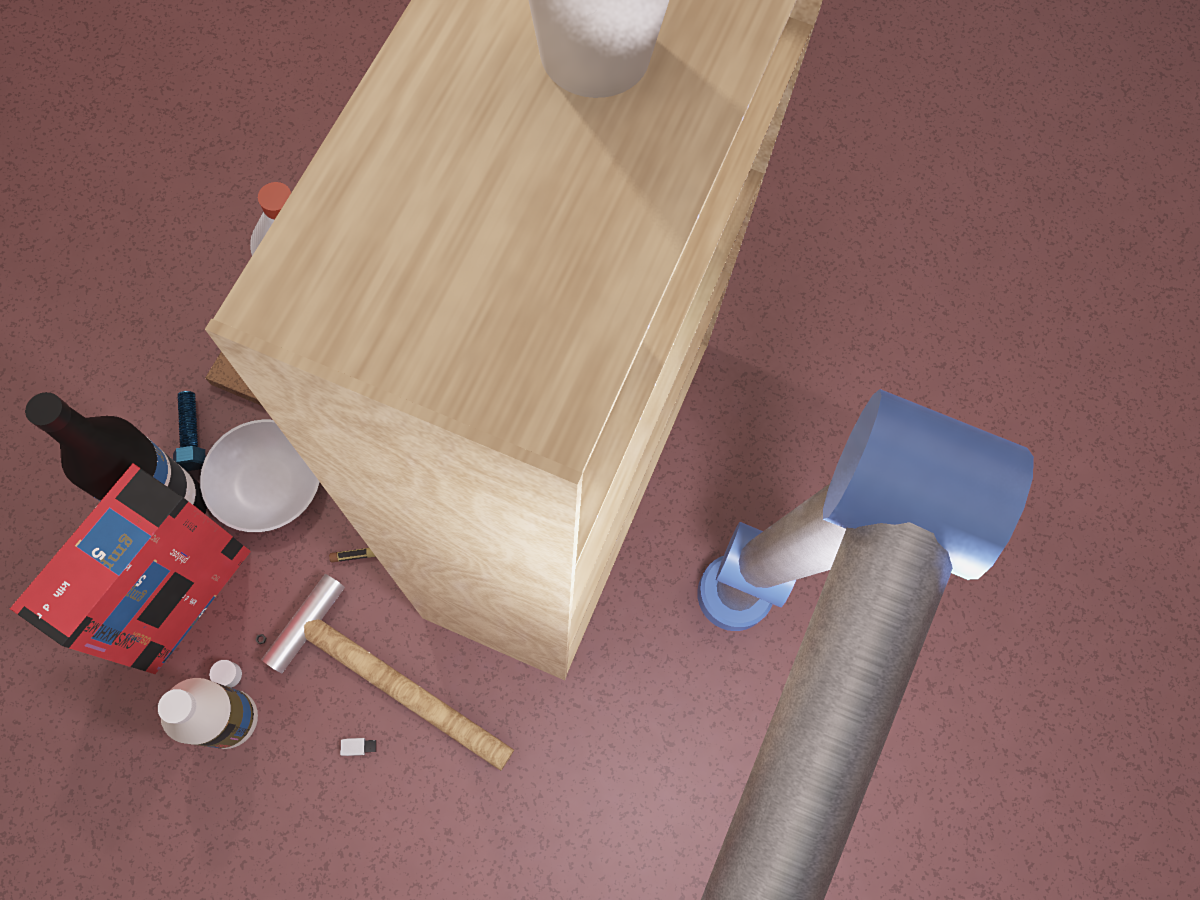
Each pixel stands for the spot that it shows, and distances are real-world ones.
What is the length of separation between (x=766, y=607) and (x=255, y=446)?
604mm

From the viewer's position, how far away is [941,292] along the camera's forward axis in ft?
4.124

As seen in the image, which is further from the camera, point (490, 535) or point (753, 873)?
point (490, 535)

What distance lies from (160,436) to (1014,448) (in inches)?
39.46

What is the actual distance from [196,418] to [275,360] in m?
0.798

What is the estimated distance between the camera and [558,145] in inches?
17.97

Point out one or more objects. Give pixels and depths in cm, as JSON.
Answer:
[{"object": "cap", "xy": [226, 673], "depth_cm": 105.0}, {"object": "box", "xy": [132, 575], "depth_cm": 90.7}]

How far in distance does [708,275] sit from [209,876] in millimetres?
769

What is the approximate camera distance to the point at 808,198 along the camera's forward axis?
1295 mm

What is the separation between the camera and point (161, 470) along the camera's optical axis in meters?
0.998

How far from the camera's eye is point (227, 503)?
112.0cm

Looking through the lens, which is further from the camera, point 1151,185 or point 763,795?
point 1151,185

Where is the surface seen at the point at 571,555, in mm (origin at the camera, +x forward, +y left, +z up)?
(523, 15, -55)

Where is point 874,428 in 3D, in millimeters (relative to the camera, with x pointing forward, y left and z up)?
(410, -113, 9)

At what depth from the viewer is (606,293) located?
433 millimetres

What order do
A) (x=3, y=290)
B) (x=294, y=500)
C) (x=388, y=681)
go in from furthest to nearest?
(x=3, y=290), (x=294, y=500), (x=388, y=681)

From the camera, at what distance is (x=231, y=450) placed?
44.73 inches

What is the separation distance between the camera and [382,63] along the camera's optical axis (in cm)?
46.7
